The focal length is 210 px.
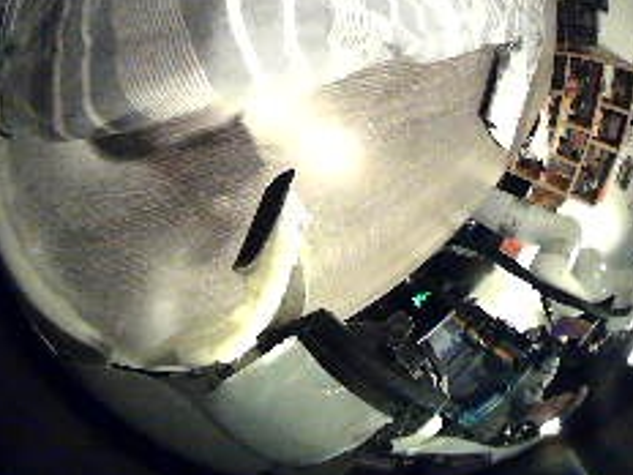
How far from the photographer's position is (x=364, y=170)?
0.120 metres

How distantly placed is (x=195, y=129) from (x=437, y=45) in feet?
0.357

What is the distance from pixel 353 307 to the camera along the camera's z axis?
265 mm

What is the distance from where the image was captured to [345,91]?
0.260 feet

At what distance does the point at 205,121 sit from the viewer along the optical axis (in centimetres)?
6.9

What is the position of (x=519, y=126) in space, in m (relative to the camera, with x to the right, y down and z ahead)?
(0.387, -0.150, 0.241)

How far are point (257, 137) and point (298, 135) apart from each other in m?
0.019

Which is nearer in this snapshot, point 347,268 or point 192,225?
point 192,225

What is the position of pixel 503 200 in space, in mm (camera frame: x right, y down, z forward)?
(412, -29, 367)

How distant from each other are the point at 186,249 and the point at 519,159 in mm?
3081

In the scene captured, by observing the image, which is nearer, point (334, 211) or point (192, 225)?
point (192, 225)

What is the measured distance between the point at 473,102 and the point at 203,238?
235 millimetres

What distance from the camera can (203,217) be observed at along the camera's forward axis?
99 millimetres

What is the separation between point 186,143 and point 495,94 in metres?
0.252

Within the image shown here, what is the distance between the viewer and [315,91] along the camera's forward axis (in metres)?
0.075

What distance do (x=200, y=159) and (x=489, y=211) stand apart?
1.745 feet

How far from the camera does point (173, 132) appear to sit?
67mm

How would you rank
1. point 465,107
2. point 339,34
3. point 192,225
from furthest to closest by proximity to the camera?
point 465,107 → point 192,225 → point 339,34

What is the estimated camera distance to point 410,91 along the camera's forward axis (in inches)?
3.68

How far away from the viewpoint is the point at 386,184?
139 mm

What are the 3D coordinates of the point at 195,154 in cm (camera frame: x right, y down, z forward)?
(-5.1, -2.8, 7.7)

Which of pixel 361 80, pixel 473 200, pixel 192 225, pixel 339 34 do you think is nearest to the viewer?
pixel 339 34

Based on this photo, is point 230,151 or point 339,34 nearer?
point 339,34
